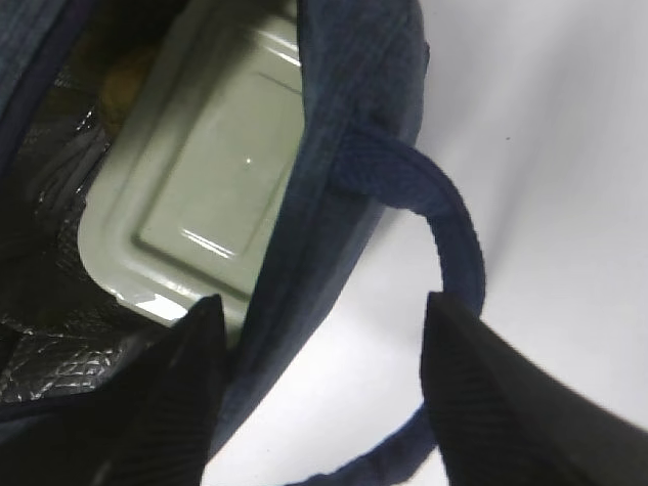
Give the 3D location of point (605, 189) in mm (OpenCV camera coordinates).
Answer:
(150, -28, 268)

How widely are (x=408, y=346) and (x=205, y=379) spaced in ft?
0.688

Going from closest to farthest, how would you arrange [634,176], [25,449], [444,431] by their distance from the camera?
[25,449]
[444,431]
[634,176]

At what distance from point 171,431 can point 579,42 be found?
0.939 ft

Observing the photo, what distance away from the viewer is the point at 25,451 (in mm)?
64

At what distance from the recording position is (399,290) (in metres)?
0.298

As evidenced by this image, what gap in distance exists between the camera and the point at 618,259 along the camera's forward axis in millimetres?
266

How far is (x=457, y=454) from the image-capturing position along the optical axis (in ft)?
0.323

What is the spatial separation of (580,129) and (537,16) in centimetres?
6.8

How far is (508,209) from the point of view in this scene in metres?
0.282

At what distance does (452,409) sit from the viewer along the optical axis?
0.326ft

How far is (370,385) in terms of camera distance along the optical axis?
0.994ft

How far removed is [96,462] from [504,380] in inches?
2.35

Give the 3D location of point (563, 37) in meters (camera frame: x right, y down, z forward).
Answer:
(0.132, -0.113, 0.274)

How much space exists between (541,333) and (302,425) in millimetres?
150

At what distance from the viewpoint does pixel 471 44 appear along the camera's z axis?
0.287 meters

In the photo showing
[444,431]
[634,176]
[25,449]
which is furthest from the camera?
[634,176]

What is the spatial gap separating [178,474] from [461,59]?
0.269 meters

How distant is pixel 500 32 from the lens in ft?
0.929

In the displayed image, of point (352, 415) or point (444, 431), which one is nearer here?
point (444, 431)

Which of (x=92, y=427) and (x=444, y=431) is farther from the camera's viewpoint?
(x=444, y=431)

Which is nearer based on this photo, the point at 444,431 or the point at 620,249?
the point at 444,431

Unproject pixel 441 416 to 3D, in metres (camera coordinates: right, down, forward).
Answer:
(0.025, 0.036, 0.107)
